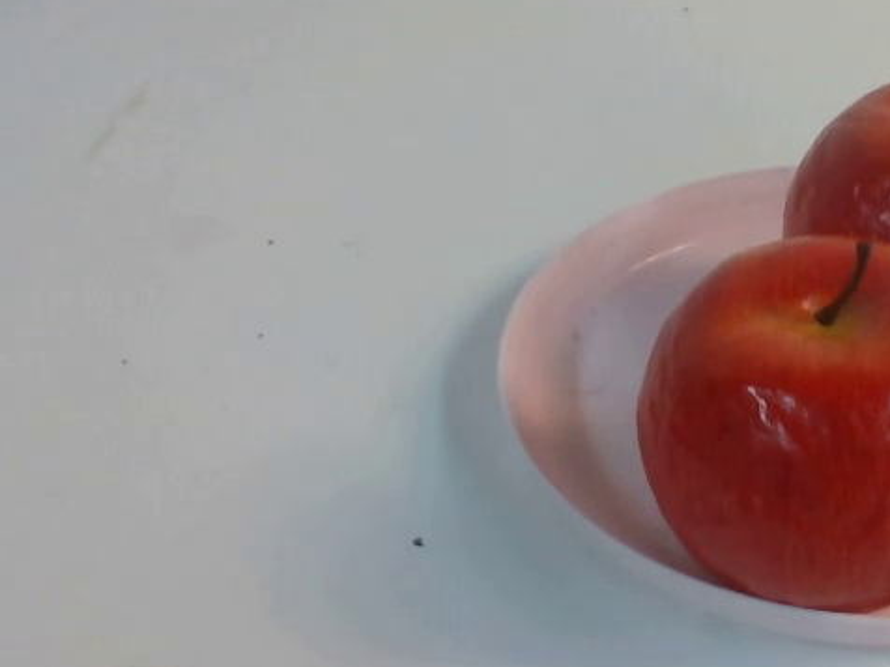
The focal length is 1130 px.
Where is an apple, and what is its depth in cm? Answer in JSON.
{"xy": [832, 400], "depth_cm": 21.3}
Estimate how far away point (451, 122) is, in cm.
44.5
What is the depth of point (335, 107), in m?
0.458
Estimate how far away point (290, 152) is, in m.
0.432
